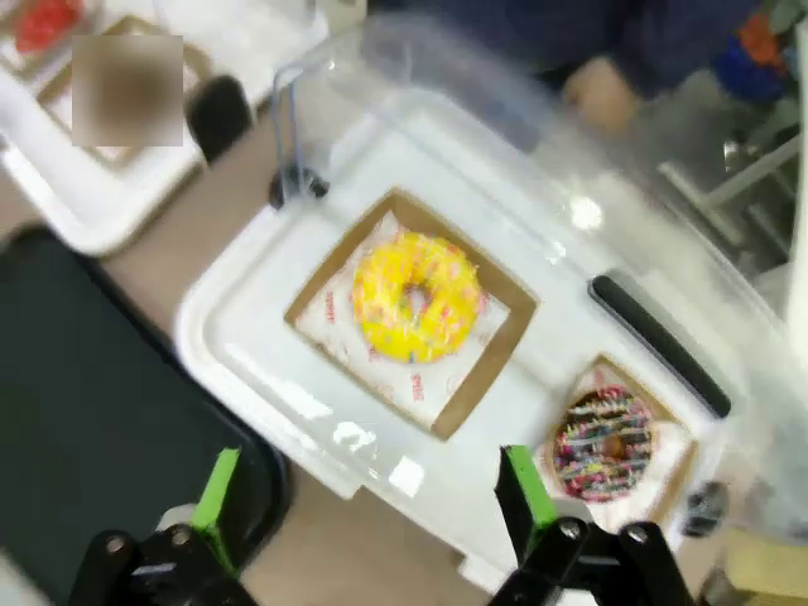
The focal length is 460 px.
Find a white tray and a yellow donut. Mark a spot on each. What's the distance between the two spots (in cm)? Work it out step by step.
White tray: at (240, 350), depth ≈ 32.0 cm
Yellow donut: at (419, 261), depth ≈ 32.3 cm
Difference in the image plane ≈ 14.6 cm
Depth difference = 32.3 − 32.0 = 0.3 cm
Straight-line distance = √(difference in the image plane² + depth difference²) = √(14.6² + 0.3²) = 14.6 cm
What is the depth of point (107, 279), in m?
0.31
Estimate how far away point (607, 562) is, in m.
0.08
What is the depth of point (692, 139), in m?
1.54
